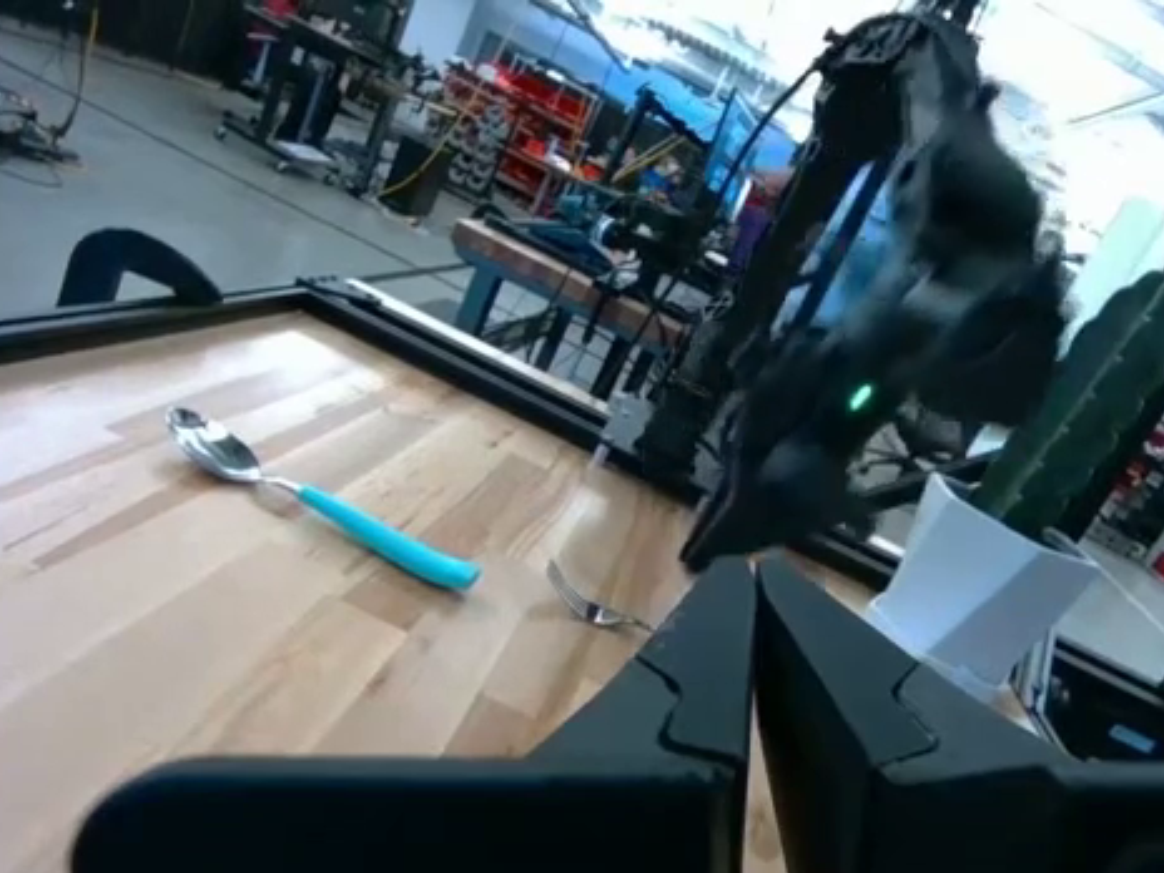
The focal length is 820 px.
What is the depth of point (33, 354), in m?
0.46
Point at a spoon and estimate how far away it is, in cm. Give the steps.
Location: (201, 437)
Endpoints: (165, 421), (466, 587)
Size in pixels = √((466 - 165)² + (587 - 421)²) = 344 px
True size ≈ 19.1 cm
Depth = focal length · true size / size in pixels = 820 · 19.1 / 344 = 45.5 cm
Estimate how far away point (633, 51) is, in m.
4.47
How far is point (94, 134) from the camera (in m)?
3.93
